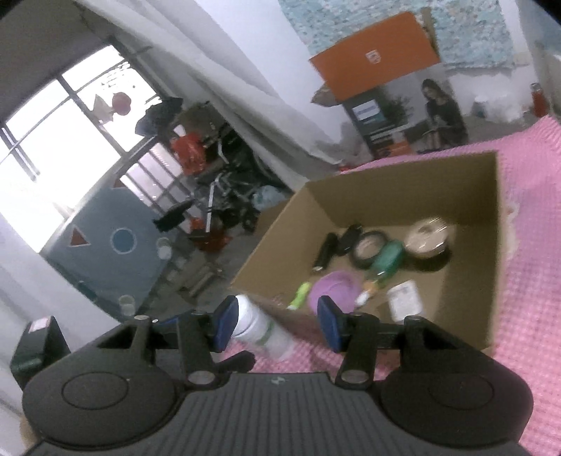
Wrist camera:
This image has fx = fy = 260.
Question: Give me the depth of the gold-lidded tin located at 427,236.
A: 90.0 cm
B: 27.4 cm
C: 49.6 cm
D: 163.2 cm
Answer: B

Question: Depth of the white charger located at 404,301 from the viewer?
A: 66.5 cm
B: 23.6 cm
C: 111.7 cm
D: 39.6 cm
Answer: B

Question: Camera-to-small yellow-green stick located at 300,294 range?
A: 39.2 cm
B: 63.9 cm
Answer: A

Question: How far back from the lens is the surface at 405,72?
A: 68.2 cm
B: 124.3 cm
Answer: A

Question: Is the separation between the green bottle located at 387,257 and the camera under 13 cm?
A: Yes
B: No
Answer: B

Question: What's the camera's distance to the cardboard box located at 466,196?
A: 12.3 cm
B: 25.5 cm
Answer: B

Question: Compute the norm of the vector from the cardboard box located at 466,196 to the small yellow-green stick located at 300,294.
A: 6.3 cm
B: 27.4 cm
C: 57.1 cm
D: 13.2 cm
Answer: B

